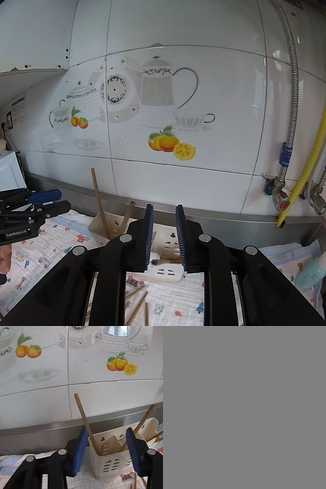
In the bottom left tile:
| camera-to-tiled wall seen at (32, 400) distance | 275 mm |
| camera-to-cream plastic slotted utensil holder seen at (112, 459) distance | 208 mm |
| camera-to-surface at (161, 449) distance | 319 mm |
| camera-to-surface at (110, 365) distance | 270 mm |
